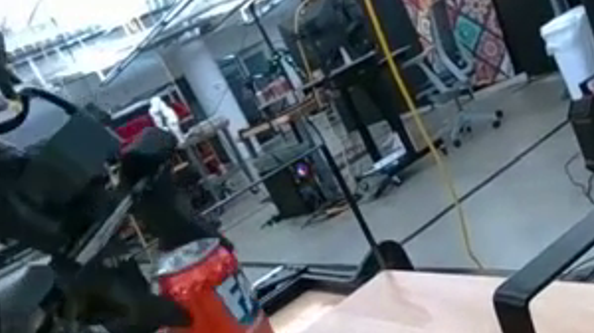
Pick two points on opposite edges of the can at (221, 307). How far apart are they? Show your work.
Real span: about 6.1 cm
Opposite edges: (172, 332), (252, 292)
Apparent span = sqrt((252 - 172)^2 + (332 - 292)^2) = 89 px
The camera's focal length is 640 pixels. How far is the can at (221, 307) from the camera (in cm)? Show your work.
Distance from the camera = focal length * real span / apparent span = 640 * 6.1 / 89 = 43.9 cm
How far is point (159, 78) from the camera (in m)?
4.462
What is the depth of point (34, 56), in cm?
417.2
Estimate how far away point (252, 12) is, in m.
4.473
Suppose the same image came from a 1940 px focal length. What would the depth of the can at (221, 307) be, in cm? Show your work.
Distance from the camera = focal length * real span / apparent span = 1940 * 6.1 / 89 = 133.0 cm
